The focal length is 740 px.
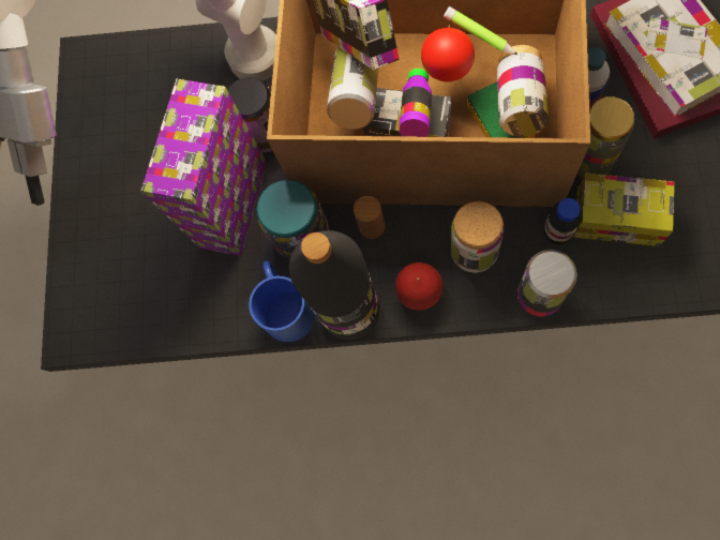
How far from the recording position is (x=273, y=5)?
6.510ft

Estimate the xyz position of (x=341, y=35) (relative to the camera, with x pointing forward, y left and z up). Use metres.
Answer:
(1.025, 0.026, 0.323)

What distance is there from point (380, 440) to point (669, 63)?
0.98 metres

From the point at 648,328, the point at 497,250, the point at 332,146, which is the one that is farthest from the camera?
the point at 648,328

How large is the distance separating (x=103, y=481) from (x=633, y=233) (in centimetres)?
127.6

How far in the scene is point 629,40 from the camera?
1.10 meters

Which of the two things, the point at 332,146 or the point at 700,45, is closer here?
the point at 332,146

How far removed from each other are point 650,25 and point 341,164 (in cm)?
53.1

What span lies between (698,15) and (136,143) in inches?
35.21

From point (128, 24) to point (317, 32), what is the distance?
1.00 m

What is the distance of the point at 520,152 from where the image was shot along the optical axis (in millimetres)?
926

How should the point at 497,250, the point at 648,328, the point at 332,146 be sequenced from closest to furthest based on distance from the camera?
the point at 332,146 < the point at 497,250 < the point at 648,328

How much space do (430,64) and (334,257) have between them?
1.246 ft

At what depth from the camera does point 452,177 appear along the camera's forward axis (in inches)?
39.93

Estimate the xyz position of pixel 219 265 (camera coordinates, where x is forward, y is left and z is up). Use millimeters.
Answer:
(1129, 212, 7)

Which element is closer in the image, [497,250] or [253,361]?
[497,250]

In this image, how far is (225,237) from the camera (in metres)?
1.05

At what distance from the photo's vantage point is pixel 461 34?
3.387 ft

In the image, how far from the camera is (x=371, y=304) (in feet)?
3.22

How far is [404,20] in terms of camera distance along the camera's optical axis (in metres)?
1.17

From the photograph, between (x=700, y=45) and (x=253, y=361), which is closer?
(x=700, y=45)

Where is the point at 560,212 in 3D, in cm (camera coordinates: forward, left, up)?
(99.7, -27.5, 7.8)

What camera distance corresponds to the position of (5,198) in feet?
6.26
